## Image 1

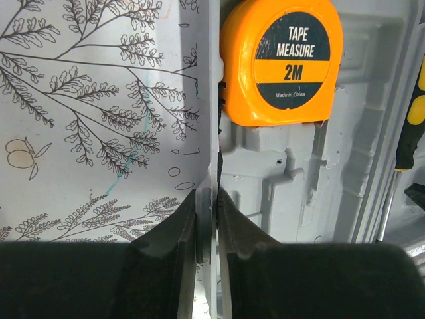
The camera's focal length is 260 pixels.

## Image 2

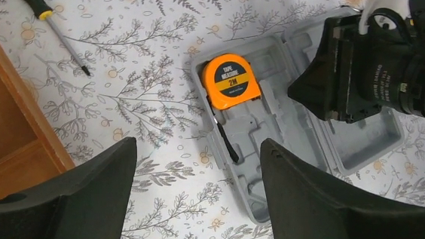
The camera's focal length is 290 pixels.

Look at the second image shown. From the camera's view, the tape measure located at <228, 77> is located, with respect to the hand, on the right.
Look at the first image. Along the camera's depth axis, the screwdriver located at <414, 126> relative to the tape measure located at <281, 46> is farther.
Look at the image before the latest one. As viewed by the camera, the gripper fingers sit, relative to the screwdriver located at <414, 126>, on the left.
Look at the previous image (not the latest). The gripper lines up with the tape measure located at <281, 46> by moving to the right.
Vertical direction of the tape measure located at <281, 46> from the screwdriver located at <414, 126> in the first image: up
